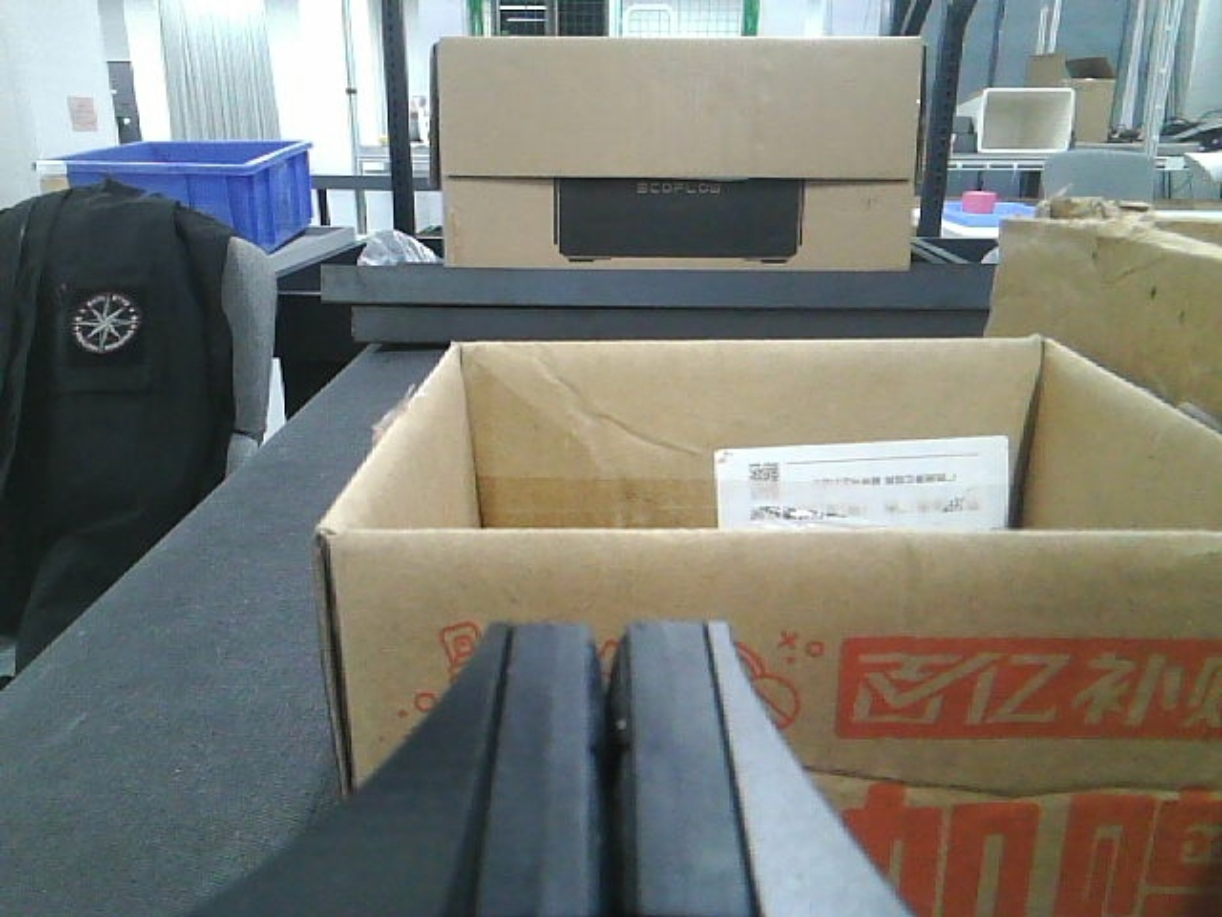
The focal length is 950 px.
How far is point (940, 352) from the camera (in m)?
0.340
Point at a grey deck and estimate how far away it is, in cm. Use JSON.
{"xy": [172, 728], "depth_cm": 38.5}
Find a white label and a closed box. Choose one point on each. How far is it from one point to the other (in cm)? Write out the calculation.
White label: pixel (863, 484), depth ~ 34.2 cm
Closed box: pixel (673, 134), depth ~ 94.0 cm
Difference in the image plane ~ 30.0 cm
Depth difference = 94.0 - 34.2 = 59.8 cm
Straight-line distance = sqrt(difference in the image plane**2 + depth difference**2) = sqrt(30.0**2 + 59.8**2) = 66.9 cm
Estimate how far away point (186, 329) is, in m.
1.115
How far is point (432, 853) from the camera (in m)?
0.067
